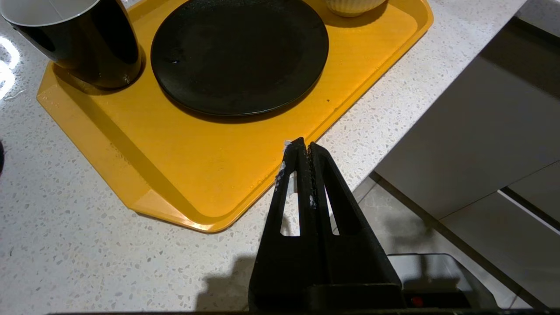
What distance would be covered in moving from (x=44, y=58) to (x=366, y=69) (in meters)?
0.39

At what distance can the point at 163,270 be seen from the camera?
243 millimetres

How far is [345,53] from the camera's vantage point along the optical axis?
345 millimetres

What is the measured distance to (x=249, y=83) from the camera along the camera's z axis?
1.037 feet

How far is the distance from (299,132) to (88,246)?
0.727 feet

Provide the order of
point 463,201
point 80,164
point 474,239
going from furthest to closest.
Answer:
1. point 474,239
2. point 463,201
3. point 80,164

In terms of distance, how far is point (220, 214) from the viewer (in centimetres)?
26.1

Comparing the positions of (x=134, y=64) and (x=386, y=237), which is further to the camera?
(x=386, y=237)

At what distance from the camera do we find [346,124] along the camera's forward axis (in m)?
0.30

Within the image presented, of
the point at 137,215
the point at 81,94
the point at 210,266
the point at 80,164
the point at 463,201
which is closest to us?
the point at 210,266

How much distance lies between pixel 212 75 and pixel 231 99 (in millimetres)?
43

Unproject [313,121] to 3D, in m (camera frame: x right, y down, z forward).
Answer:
(0.035, -0.042, 0.303)

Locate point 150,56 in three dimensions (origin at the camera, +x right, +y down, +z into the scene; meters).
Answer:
(-0.145, -0.116, 0.319)

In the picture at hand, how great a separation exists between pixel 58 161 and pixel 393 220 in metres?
1.09

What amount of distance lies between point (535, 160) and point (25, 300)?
0.82m

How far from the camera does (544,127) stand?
526mm

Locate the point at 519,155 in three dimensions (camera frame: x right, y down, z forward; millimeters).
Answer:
(508, -11, 602)

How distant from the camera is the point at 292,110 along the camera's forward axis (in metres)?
0.31

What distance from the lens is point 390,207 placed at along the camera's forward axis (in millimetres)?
1138

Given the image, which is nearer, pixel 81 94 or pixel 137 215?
pixel 137 215

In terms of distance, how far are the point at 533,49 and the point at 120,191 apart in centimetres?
61.4

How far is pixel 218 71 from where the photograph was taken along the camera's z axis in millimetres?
324

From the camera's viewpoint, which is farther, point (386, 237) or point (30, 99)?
point (386, 237)
